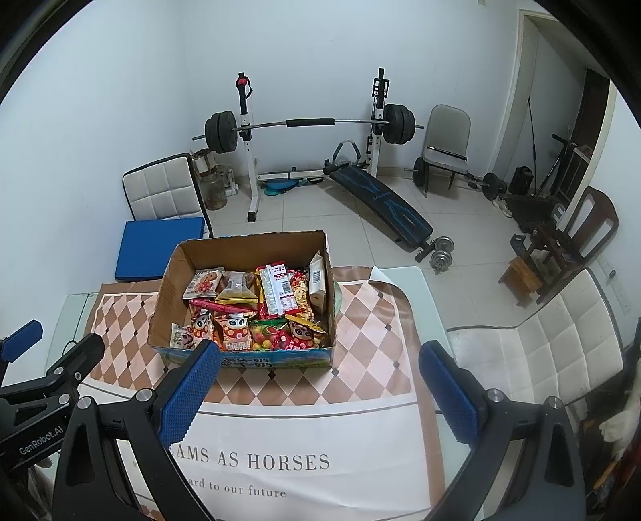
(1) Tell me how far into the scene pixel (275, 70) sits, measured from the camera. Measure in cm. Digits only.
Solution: 141
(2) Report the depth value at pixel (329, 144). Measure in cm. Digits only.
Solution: 196
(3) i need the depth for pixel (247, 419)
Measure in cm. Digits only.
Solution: 37
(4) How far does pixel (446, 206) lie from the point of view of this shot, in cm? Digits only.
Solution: 204
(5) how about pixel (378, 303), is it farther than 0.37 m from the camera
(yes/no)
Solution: yes
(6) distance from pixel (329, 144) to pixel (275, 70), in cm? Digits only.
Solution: 83
